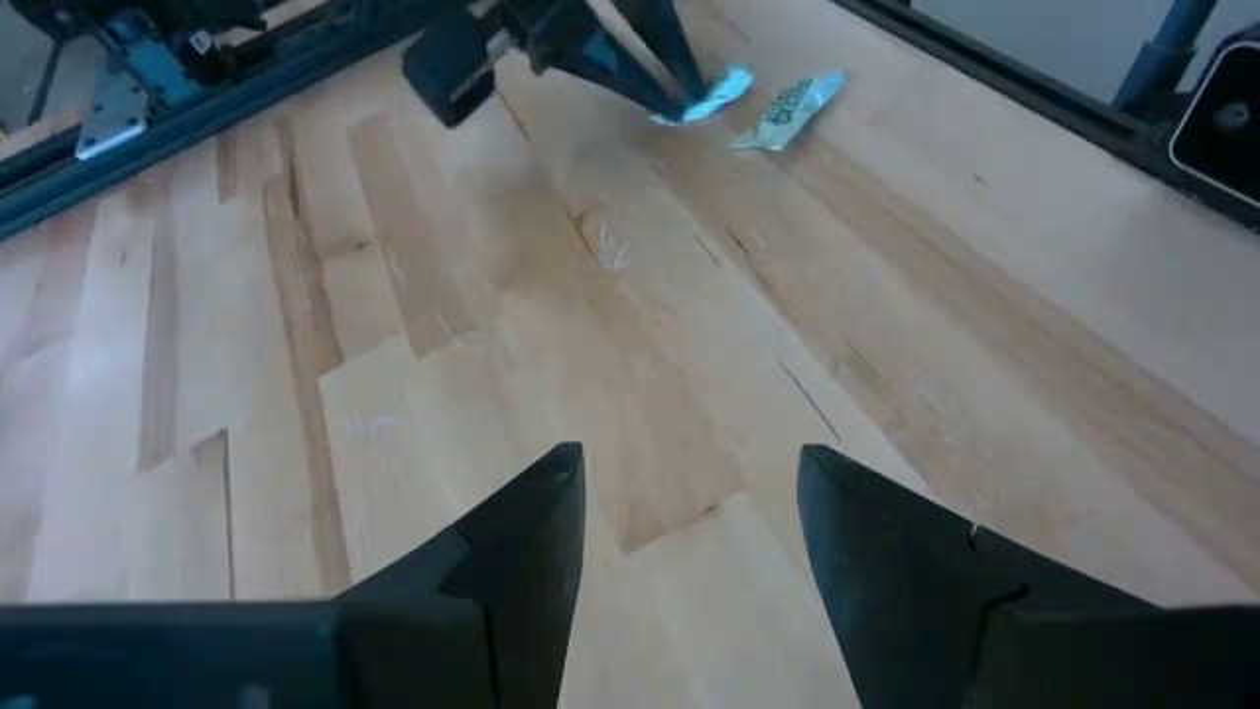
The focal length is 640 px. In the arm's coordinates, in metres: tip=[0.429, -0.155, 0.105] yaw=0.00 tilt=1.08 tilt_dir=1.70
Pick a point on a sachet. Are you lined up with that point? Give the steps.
Sachet: at (792, 109)
Where the gripper would land, going straight down: (752, 637)
Gap right in the image ≈ 0.048 m
Gap up in the image ≈ 0.215 m
Image right, in the arm's axes = (cos(yaw), sin(yaw)) = (cos(0.00), sin(0.00)) = (1.000, 0.000)
Image up, in the arm's axes = (-sin(yaw), cos(yaw)) = (0.000, 1.000)
Move = gap right × image right + gap up × image up = 0.048 × (1.000, 0.000) + 0.215 × (0.000, 1.000) = (0.048, 0.215) m
New position = tip + move = (0.429, -0.155) + (0.048, 0.215) = (0.477, 0.060) m
Length of the move = √(0.048² + 0.215²) = 0.220 m
Lined up (within 0.02 m)? 0.220 ≥ 0.02, so no
